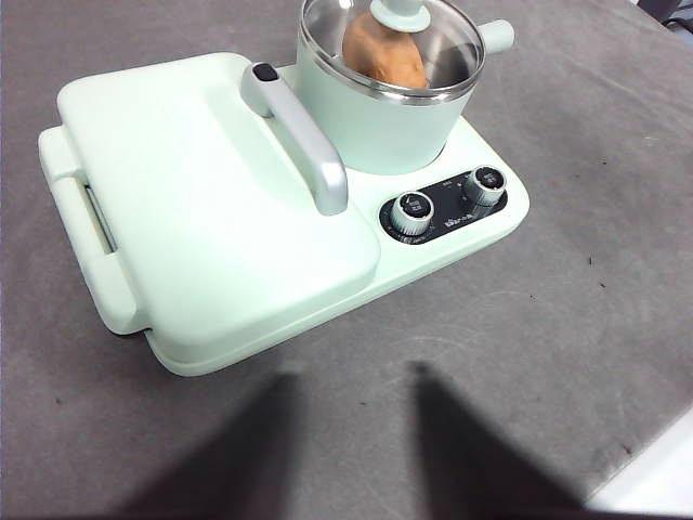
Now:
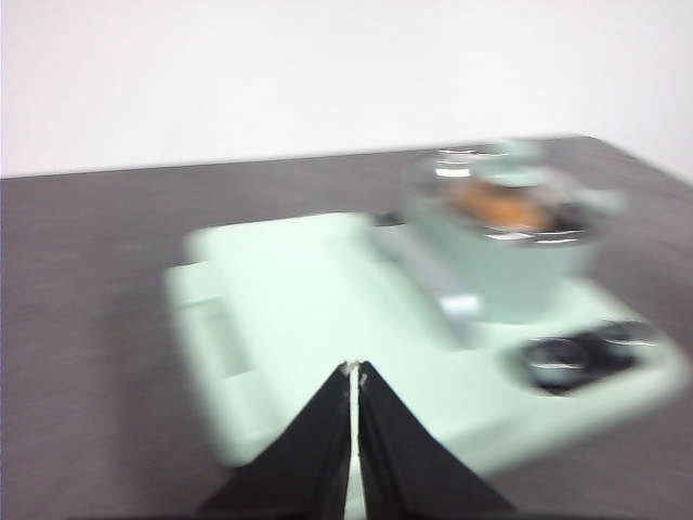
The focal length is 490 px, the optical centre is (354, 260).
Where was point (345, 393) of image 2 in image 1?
on the gripper
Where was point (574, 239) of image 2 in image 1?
[453, 94]
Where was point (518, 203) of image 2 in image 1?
[403, 49]
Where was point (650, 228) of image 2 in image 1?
[556, 54]
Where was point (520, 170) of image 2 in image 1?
[406, 17]
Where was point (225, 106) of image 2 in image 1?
out of view
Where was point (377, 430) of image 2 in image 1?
on the gripper
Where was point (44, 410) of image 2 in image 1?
out of view
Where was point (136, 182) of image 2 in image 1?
out of view
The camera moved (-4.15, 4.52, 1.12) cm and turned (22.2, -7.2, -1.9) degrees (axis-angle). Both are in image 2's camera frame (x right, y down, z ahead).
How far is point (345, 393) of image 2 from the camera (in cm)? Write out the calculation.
In image 1: it moves with the camera, so can't triangulate
Estimated depth ~ 10.4 cm
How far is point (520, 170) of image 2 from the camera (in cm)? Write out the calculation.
In image 1: (406, 17)
Lens distortion: small
Without the rotation = (406, 17) rotated by (-22.2, 7.2, 1.9) degrees = (466, 224)
Disparity in x = 466 - 520 = -54 px
Pixels from centre = 466 - 354 = 112 px
Depth = (focal length * move right - pixels from centre * move ahead) / disparity = (490 * (-4.15) - 112 * 1.12) / (-54) = (-2033.5 - 125.44) / (-54) = -2158.94 / (-54) = 40.0 cm
